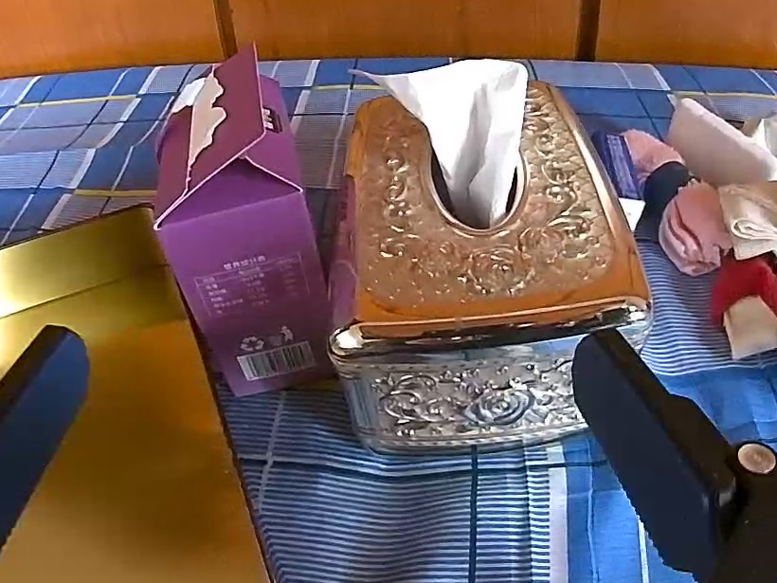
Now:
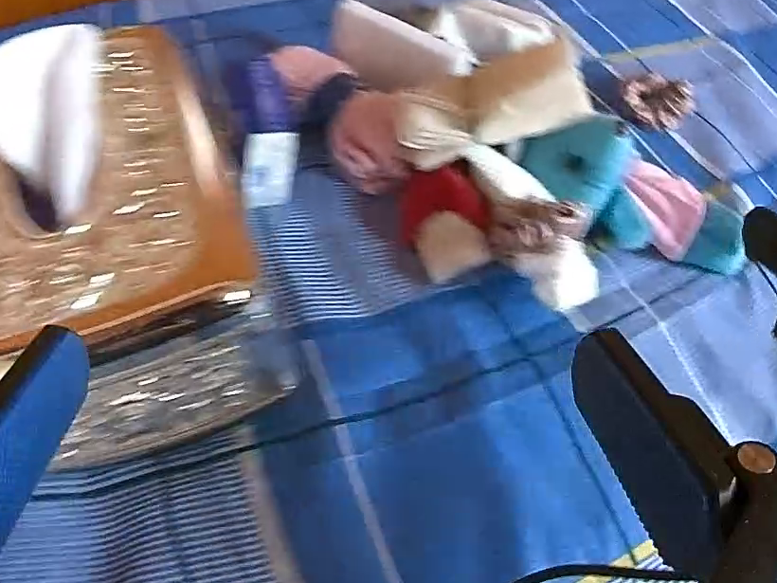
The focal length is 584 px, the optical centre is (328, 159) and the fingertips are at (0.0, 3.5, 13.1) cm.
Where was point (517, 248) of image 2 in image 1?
out of view
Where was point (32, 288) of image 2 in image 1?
[462, 270]
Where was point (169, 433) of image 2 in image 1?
[506, 432]
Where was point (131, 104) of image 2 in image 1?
[543, 142]
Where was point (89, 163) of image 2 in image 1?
[513, 180]
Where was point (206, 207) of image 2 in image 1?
[612, 235]
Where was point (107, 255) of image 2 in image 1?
[532, 256]
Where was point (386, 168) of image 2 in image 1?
[704, 252]
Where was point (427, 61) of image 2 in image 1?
[751, 163]
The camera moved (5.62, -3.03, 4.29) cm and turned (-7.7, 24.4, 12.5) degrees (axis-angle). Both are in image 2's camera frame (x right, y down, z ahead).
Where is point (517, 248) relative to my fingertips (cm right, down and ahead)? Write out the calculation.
In image 1: out of view, so can't triangulate
Depth by eye ≈ 26.6 cm
Right of the camera ≈ 9.0 cm
Down from the camera ≈ 4.3 cm
Offset = (right, down, depth) − fingertips = (9.0, 4.3, 26.6) − (0.0, 3.5, 13.1) = (9.0, 0.8, 13.5) cm
Between the fingers? no
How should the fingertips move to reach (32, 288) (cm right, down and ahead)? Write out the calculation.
In image 1: (462, 270)
Lens distortion: too large to triangulate
Depth by eye ≈ 16.5 cm
Right of the camera ≈ -9.4 cm
Down from the camera ≈ 4.1 cm
Offset = (right, down, depth) − fingertips = (-9.4, 4.1, 16.5) − (0.0, 3.5, 13.1) = (-9.4, 0.6, 3.4) cm
Between the fingers? no
